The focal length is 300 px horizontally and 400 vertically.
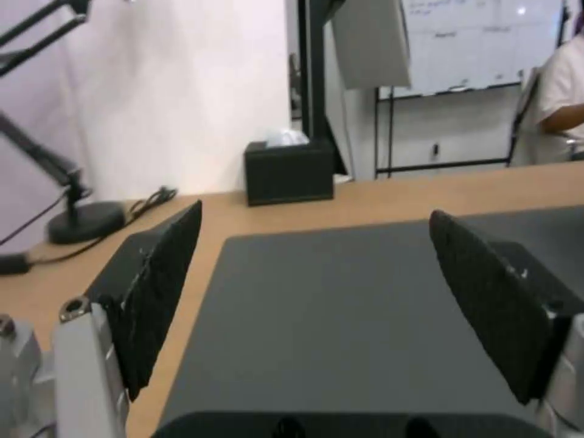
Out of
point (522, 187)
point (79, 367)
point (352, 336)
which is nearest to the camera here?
point (79, 367)

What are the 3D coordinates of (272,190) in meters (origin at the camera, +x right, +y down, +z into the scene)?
(-0.044, -0.051, 0.673)

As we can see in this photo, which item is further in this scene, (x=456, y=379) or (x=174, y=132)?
(x=174, y=132)

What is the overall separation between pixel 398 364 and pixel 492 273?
219mm

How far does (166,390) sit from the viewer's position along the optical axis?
281mm

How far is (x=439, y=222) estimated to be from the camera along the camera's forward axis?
12.1 cm

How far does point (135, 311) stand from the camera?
0.082 metres

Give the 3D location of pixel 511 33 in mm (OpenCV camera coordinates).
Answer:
(2039, -1290, 2719)

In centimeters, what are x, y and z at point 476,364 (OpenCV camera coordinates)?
(17.5, 10.3, 27.8)

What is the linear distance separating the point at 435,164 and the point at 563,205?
277.4cm

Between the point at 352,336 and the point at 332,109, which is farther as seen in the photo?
the point at 332,109

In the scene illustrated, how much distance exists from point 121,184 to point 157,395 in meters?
0.637

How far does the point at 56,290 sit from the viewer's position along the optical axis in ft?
1.455

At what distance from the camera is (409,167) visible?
312.1 centimetres

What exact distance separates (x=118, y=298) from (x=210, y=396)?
0.221 metres

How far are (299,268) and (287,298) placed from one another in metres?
0.067

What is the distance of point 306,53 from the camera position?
92.2 centimetres

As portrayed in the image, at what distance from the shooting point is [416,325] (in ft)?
1.074

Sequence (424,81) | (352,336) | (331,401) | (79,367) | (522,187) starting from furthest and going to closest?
(424,81)
(522,187)
(352,336)
(331,401)
(79,367)

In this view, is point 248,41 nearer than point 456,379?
No

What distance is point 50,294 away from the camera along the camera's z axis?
43.5cm

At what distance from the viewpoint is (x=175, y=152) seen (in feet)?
2.534

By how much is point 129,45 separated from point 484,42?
3.101m
